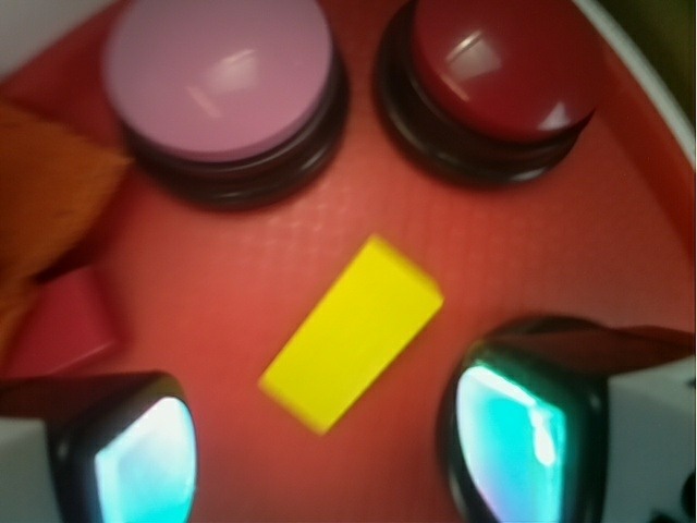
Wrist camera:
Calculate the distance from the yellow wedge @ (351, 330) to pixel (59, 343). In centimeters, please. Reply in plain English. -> A straight line from the yellow wedge @ (351, 330) to pixel (59, 343) would be 9.3cm long.
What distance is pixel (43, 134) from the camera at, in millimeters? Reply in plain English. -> Looking through the camera, pixel (43, 134) is about 122mm away.
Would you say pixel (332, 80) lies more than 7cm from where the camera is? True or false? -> true
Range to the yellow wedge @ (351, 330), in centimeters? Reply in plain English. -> Along the camera's viewing axis, the yellow wedge @ (351, 330) is 11.7cm out.
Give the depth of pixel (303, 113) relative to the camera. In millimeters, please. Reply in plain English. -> The distance from the camera to pixel (303, 113) is 110mm.
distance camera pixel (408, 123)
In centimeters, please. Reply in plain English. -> Pixel (408, 123) lies at roughly 13.0cm from the camera.
